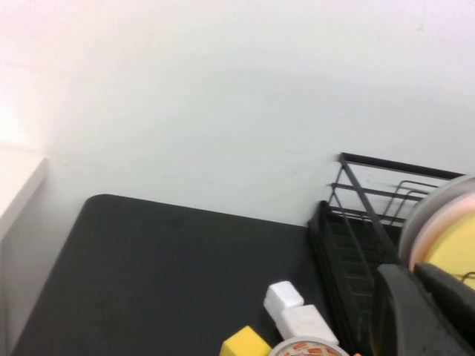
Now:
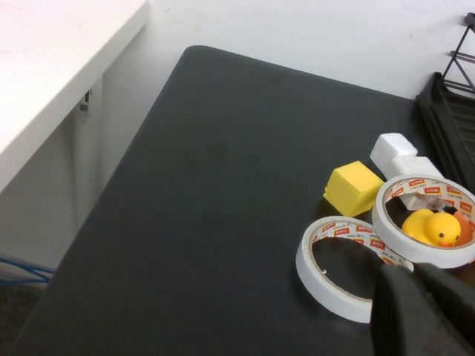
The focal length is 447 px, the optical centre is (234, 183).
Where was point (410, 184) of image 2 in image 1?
[294, 348]
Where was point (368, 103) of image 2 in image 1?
[264, 237]
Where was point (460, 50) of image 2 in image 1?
[339, 182]
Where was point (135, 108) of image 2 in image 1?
[40, 251]
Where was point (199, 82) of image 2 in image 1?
[98, 240]
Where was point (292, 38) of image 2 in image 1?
[190, 181]
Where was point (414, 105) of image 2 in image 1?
[306, 231]
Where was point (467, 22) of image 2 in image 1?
[340, 161]
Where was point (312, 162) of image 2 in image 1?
[208, 322]
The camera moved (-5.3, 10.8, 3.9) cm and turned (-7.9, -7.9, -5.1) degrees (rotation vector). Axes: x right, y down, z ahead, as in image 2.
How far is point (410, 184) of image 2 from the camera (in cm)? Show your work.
Same point in image 1: (294, 348)
Lens distortion: small
With the camera's turn undone = (294, 348) rotated by (7.9, 7.9, 5.1) degrees = (342, 291)
Disparity in y = 291 - 184 = 107 px
Pixels from centre = 291 - 183 = 108 px
Depth = (focal length · move down - pixels from centre · move ahead) / disparity = (447 · 10.8 - 108 · 3.9) / 107 = (4827.6 - 421.2) / 107 = 4406.4 / 107 = 41.2 cm
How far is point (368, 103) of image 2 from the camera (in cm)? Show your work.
Same point in image 1: (264, 237)
Lens distortion: small
With the camera's turn undone = (264, 237) rotated by (7.9, 7.9, 5.1) degrees = (324, 181)
Disparity in y = 181 - 103 = 78 px
Pixels from centre = 181 - 183 = -2 px
Depth = (focal length · move down - pixels from centre · move ahead) / disparity = (447 · 10.8 - (-2) · 3.9) / 78 = (4827.6 - (-7.8)) / 78 = 4835.4 / 78 = 62.0 cm
